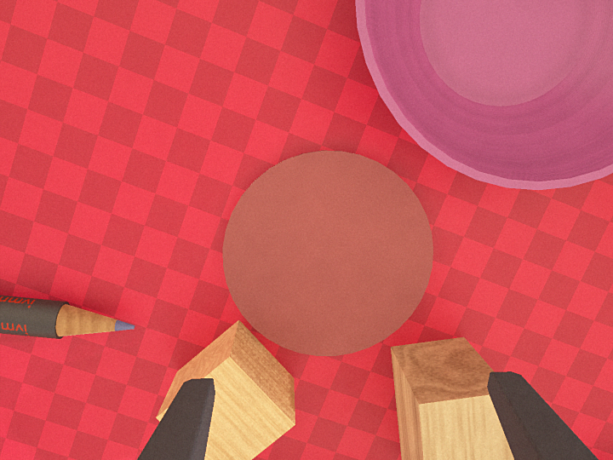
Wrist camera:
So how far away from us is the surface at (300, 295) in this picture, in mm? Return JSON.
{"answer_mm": 216}
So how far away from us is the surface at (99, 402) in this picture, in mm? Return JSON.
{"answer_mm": 226}
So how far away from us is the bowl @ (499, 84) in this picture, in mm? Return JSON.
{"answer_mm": 203}
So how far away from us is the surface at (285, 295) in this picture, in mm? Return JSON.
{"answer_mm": 216}
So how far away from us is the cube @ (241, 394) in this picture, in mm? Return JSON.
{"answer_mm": 188}
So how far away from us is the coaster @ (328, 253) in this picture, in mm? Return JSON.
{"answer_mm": 213}
